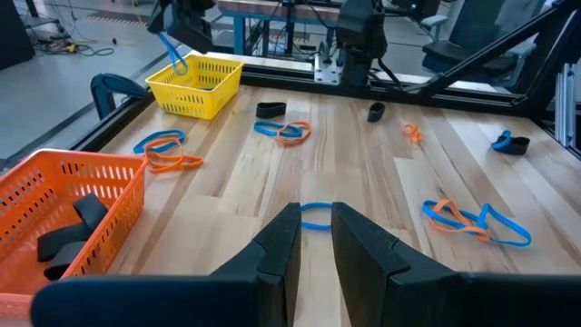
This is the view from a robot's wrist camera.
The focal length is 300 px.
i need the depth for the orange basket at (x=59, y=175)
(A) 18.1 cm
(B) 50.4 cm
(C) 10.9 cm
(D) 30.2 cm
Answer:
D
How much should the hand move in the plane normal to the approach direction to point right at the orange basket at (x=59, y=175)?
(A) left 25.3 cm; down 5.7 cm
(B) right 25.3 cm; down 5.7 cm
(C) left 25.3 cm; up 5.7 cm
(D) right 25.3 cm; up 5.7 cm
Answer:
A
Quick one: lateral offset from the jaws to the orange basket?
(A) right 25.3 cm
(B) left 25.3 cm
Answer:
B
